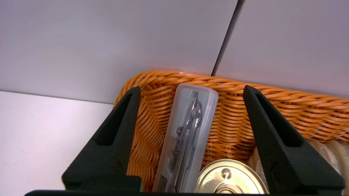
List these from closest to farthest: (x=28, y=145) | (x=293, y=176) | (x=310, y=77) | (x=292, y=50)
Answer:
(x=293, y=176)
(x=292, y=50)
(x=310, y=77)
(x=28, y=145)

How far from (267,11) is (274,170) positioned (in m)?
0.093

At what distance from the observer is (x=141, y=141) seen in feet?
0.554

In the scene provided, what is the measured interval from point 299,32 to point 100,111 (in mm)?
234

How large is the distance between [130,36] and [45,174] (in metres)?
0.189

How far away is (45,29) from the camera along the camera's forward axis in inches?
5.67

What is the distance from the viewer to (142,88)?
16.3cm

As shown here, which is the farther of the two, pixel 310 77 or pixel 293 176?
pixel 310 77

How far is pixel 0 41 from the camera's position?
163 mm

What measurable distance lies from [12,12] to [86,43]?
0.053 metres

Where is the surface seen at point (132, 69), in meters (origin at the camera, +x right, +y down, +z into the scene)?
(-0.044, -0.030, 0.177)

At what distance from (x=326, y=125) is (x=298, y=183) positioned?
0.485 feet

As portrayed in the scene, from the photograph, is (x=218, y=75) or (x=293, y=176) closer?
(x=293, y=176)

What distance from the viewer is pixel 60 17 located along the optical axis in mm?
132

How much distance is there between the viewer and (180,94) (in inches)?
5.98

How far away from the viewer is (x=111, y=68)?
178mm

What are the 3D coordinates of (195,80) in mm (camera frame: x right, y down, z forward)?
(18, -18, 163)

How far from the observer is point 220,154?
0.686 feet

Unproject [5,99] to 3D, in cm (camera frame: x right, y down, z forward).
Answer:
(-23.9, -0.1, 24.7)

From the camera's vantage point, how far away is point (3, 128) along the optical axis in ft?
0.748

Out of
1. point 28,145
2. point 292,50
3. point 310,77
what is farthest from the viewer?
point 28,145

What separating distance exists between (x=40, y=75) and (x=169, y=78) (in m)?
0.158
